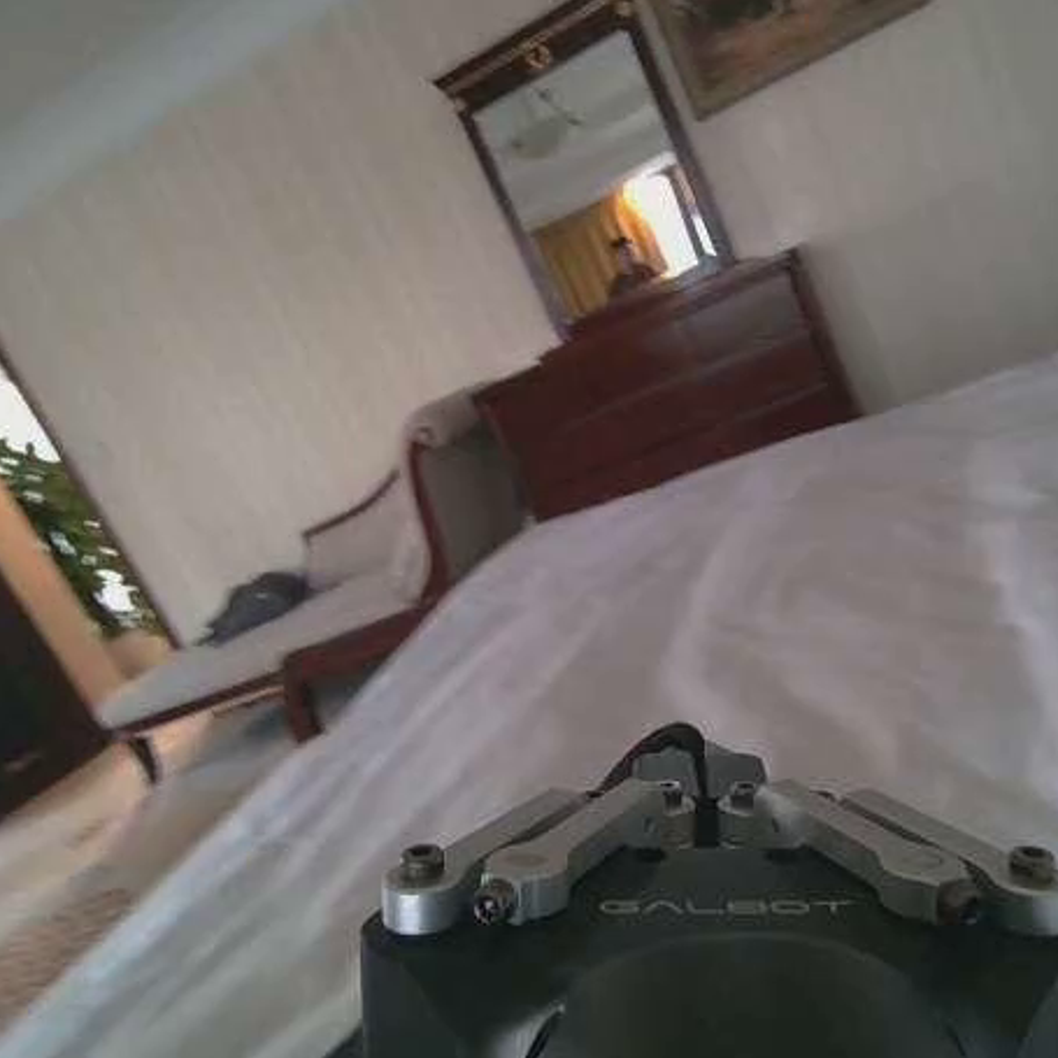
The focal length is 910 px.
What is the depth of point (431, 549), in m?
2.881
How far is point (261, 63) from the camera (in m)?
3.157
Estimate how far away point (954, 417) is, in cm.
112.2
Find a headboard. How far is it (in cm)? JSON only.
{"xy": [715, 368], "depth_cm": 277.0}
